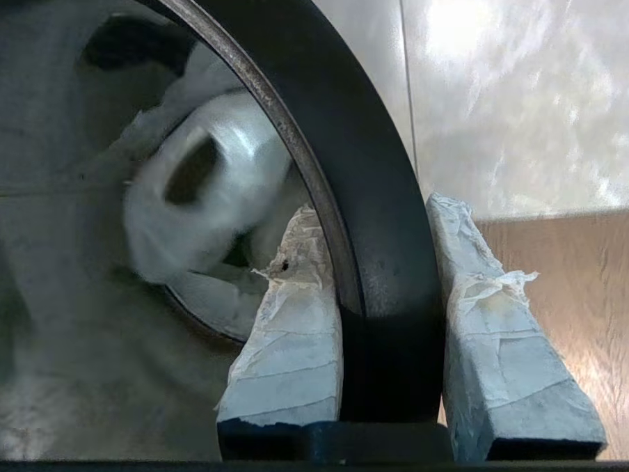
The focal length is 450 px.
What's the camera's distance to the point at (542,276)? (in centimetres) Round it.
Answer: Maybe 66 cm.
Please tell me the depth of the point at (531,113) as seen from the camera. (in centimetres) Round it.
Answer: The point at (531,113) sits about 69 cm away.
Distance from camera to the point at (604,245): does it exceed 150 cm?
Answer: no
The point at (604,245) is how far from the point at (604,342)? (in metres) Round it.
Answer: Around 0.15 m, point to point.
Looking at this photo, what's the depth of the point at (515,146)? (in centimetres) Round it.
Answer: Approximately 69 cm.
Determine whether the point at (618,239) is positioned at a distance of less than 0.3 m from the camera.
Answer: no
